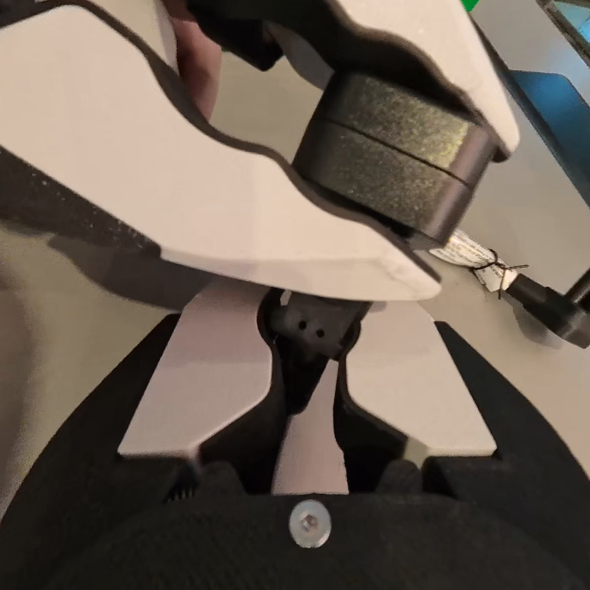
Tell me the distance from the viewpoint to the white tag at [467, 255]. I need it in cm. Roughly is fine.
It's roughly 22 cm from the lens.
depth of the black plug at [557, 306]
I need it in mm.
It's about 194 mm away.
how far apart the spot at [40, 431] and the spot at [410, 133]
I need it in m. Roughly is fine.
That's roughly 0.16 m.
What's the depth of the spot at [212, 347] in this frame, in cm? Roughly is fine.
9 cm from the camera.
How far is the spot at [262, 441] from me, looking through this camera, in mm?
Somewhere near 74 mm.
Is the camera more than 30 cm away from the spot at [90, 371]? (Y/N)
N
